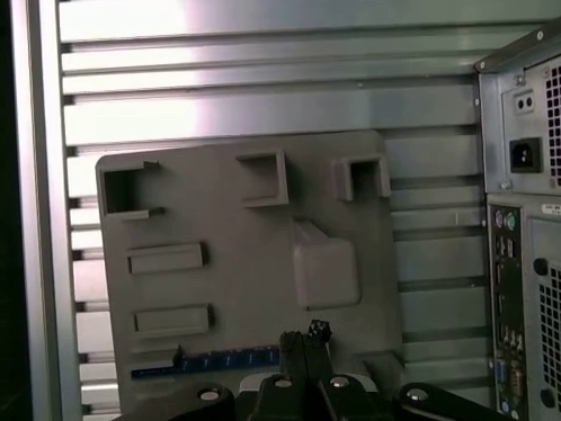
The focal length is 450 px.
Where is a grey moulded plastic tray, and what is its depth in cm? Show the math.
Location: (237, 243)
Opposite edges: (107, 282), (392, 257)
Size in pixels = √((392 − 107)² + (282 − 257)²) = 286 px
Actual size ≈ 21.6 cm
Depth = focal length × actual size / size in pixels = 450 × 21.6 / 286 = 34.0 cm
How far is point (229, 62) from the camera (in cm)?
34.3
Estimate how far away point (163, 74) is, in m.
0.342
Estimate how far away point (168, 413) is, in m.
0.098
